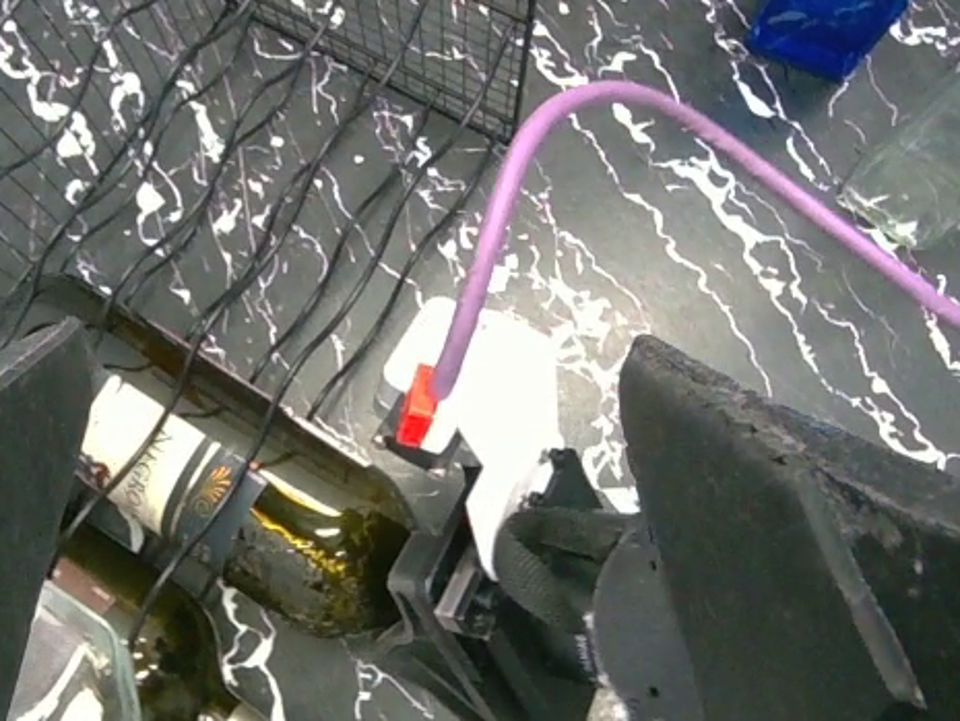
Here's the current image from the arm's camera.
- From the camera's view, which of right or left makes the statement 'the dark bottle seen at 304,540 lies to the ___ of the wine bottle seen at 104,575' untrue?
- left
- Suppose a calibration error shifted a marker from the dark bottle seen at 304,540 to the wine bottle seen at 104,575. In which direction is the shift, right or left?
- left
